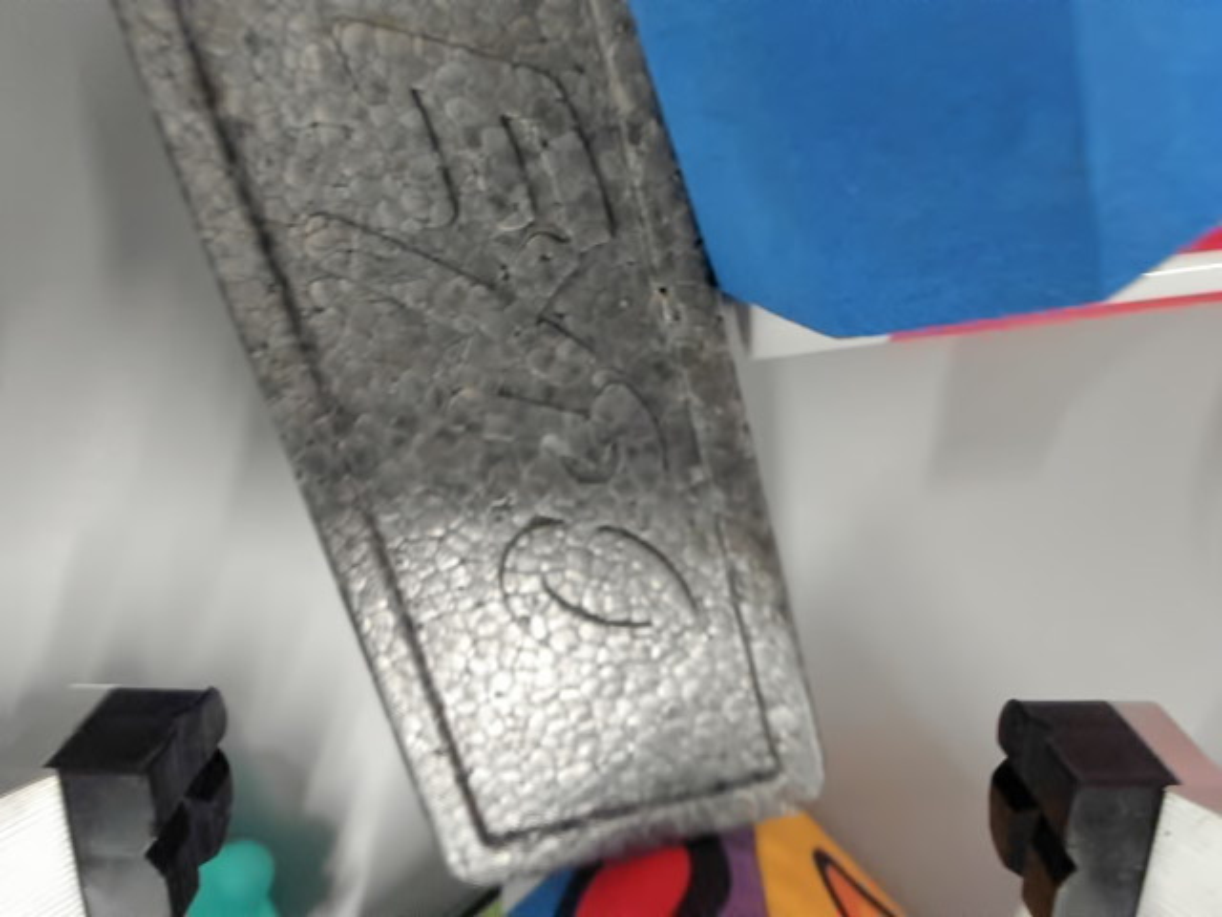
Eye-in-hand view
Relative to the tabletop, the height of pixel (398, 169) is 2.6 cm.
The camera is 13.0 cm above the tabletop.
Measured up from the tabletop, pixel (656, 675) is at 2.7 cm.
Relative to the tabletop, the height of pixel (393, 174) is 2.6 cm.
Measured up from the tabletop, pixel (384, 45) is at 2.6 cm.
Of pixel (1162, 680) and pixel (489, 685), pixel (489, 685) is higher.
